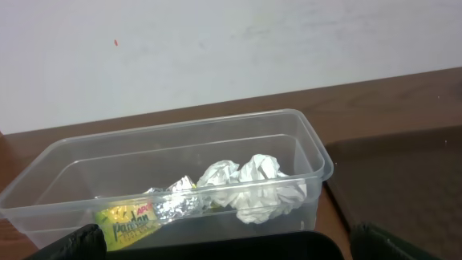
How much left-right adjustment before the fingers are lined up with the yellow-green wrapper at (127, 221)?
0.089 m to the left
How far is the fingertip position from the black tray at (224, 253)?
0.165 m
Tell me the distance from the viewpoint to the yellow-green wrapper at (127, 221).
0.238 m
